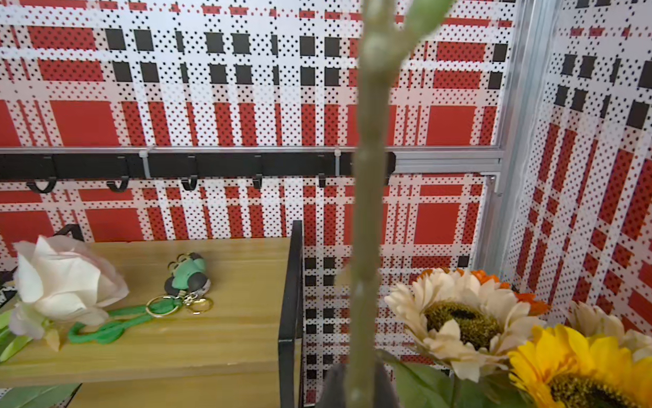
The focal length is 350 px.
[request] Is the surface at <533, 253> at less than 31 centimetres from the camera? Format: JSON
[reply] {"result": false}
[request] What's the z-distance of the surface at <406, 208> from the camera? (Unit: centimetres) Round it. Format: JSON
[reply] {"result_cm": 54}
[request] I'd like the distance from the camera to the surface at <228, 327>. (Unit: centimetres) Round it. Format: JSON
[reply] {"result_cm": 35}
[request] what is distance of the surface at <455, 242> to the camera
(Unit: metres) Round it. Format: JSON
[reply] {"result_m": 0.57}
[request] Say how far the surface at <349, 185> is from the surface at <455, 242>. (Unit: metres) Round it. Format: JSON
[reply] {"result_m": 0.21}
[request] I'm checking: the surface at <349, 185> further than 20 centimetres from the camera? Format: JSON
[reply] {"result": true}
